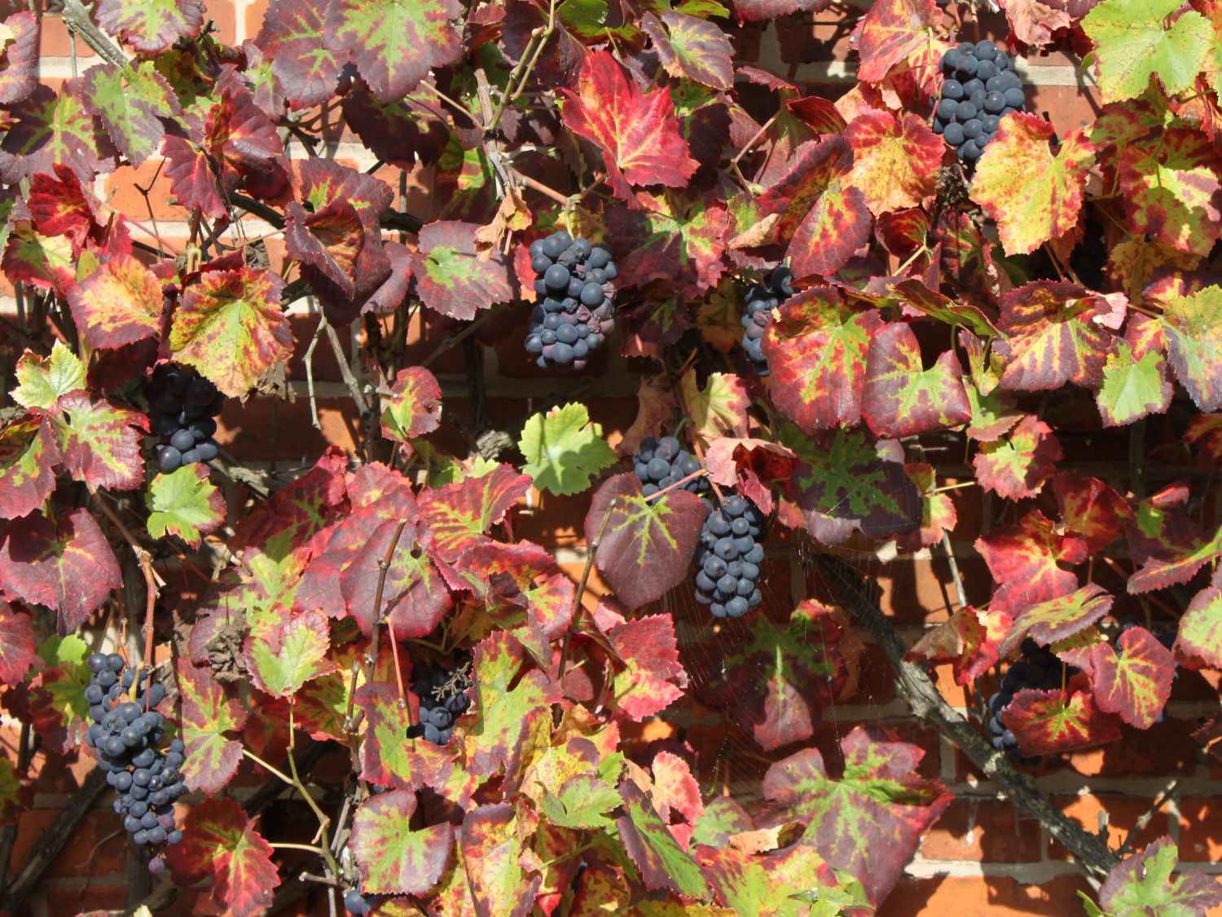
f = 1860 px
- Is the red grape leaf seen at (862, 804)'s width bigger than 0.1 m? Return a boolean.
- True
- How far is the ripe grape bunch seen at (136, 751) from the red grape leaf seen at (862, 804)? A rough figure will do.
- I get 0.6 m.
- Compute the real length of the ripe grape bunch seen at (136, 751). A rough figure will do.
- I'd say 0.2 m.
